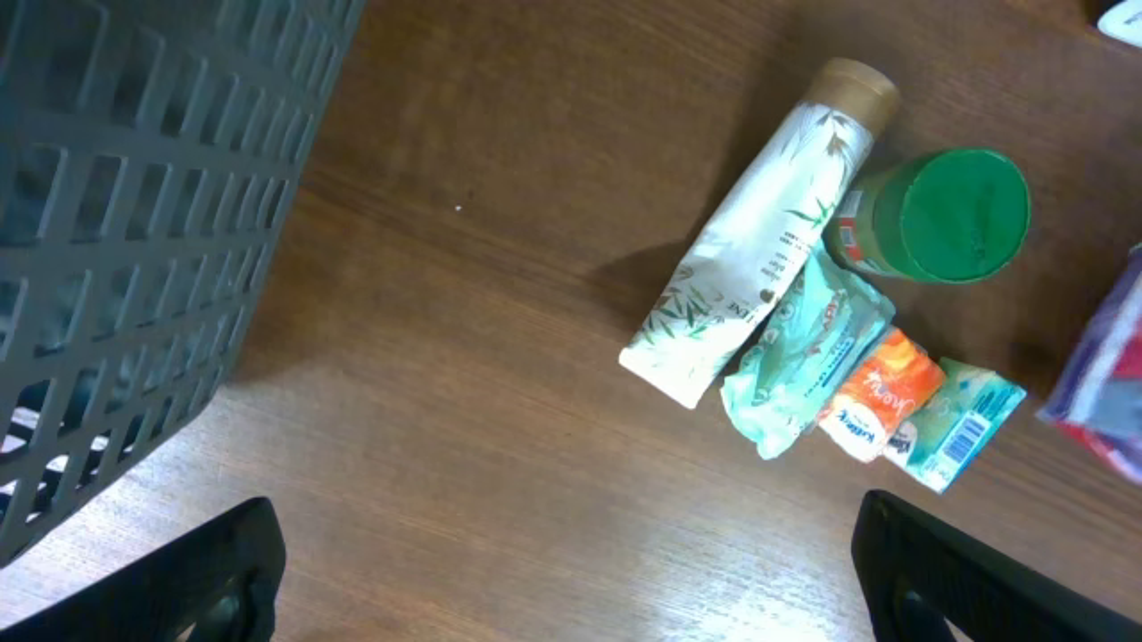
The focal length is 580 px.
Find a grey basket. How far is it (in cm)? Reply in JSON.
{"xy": [165, 91], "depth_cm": 17.2}
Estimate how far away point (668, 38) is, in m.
0.343
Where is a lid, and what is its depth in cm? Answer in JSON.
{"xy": [966, 213], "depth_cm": 28.0}
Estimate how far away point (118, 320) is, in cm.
19.9
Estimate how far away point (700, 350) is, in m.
0.329
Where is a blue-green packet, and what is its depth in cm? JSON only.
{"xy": [830, 318], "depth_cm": 32.9}
